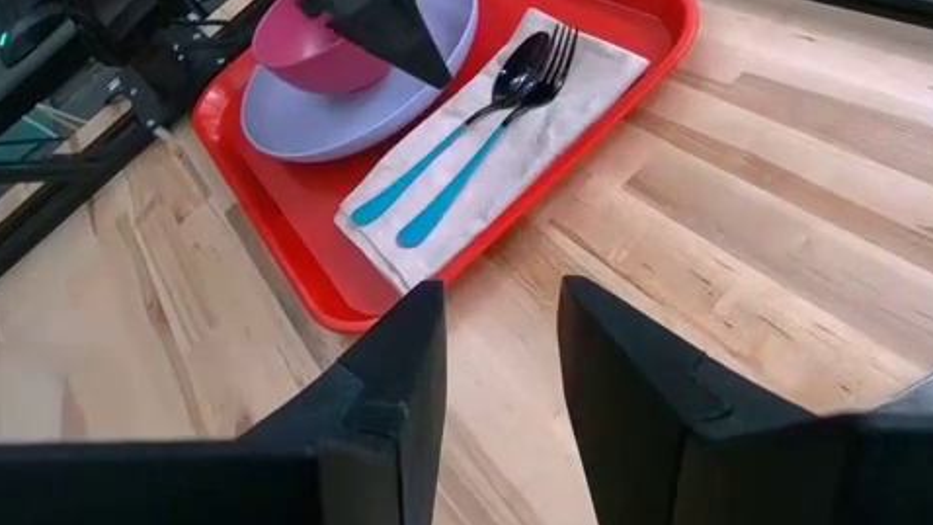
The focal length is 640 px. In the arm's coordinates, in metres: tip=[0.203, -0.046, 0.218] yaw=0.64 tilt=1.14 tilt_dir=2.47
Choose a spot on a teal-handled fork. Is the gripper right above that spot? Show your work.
Teal-handled fork: pixel (416, 231)
Spot straight below the gripper: below the image
Gap right in the image ≈ -0.151 m
Gap up in the image ≈ 0.214 m
Image right, in the arm's axes = (cos(yaw), sin(yaw)) = (cos(0.64), sin(0.64)) = (0.802, 0.597)
Image up, in the arm's axes = (-sin(yaw), cos(yaw)) = (-0.597, 0.802)
Move = gap right × image right + gap up × image up = -0.151 × (0.802, 0.597) + 0.214 × (-0.597, 0.802) = (-0.249, 0.081) m
Goal = tip + move = (0.203, -0.046) + (-0.249, 0.081) = (-0.046, 0.035) m
Length of the move = √((-0.249)² + 0.081²) = 0.262 m
Lined up (within 0.02 m)? 0.262 ≥ 0.02, so no
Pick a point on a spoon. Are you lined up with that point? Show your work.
Spoon: pixel (516, 79)
Spot straight below the gripper: below the image
Gap right in the image ≈ -0.064 m
Gap up in the image ≈ 0.327 m
Image right, in the arm's axes = (cos(yaw), sin(yaw)) = (cos(0.64), sin(0.64)) = (0.802, 0.597)
Image up, in the arm's axes = (-sin(yaw), cos(yaw)) = (-0.597, 0.802)
Move = gap right × image right + gap up × image up = -0.064 × (0.802, 0.597) + 0.327 × (-0.597, 0.802) = (-0.247, 0.224) m
Goal = tip + move = (0.203, -0.046) + (-0.247, 0.224) = (-0.044, 0.178) m
Length of the move = √((-0.247)² + 0.224²) = 0.333 m
Lined up (within 0.02 m)? 0.333 ≥ 0.02, so no
